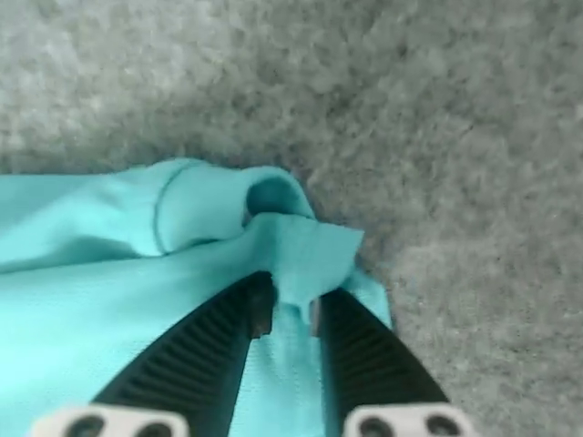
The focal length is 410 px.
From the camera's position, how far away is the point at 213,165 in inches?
4.37

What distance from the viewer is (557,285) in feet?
0.412

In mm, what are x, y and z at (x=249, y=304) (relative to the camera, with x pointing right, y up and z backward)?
(-14, -24, -113)

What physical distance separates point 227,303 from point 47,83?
73 mm

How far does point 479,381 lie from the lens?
0.143 metres

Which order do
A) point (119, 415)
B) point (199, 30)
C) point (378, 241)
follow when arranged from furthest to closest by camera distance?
point (378, 241) → point (199, 30) → point (119, 415)

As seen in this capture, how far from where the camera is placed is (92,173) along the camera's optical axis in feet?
0.375

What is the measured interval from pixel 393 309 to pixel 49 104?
115 millimetres

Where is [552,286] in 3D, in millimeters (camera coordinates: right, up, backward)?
(77, -21, -126)

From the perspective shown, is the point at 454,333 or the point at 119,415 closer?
the point at 119,415

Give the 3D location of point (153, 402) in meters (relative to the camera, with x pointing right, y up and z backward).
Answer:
(-0.029, -0.036, -0.080)

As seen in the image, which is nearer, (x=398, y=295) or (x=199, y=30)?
(x=199, y=30)

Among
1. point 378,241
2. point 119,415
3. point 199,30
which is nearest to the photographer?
point 119,415

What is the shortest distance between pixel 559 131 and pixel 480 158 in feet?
0.067

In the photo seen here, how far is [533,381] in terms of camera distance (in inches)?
5.61

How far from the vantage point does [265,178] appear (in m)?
0.106

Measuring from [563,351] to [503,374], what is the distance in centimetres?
2.1

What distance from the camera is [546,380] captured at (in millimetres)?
142

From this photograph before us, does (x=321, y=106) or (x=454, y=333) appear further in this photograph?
(x=454, y=333)

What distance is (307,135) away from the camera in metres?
0.108

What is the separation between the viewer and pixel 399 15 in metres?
0.096

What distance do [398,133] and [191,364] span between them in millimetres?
76
